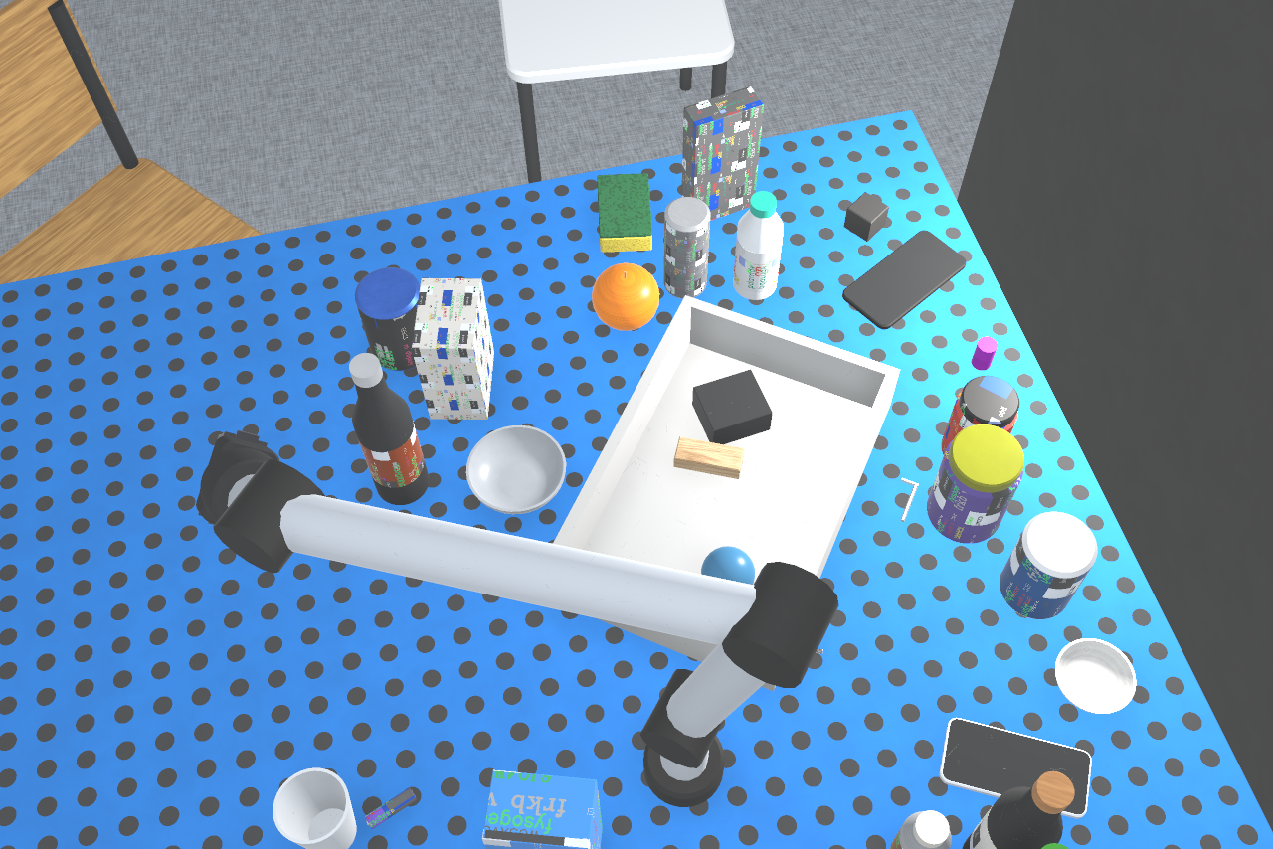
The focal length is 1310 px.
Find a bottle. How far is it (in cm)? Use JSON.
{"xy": [387, 434], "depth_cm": 134.4}
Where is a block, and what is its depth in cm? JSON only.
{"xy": [709, 457], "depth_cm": 146.5}
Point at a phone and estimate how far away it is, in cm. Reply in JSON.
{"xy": [904, 279], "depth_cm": 161.5}
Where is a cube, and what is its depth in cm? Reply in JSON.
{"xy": [866, 216], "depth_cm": 163.1}
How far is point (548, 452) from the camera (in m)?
1.479
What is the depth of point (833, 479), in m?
1.472
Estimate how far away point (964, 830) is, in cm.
126.8
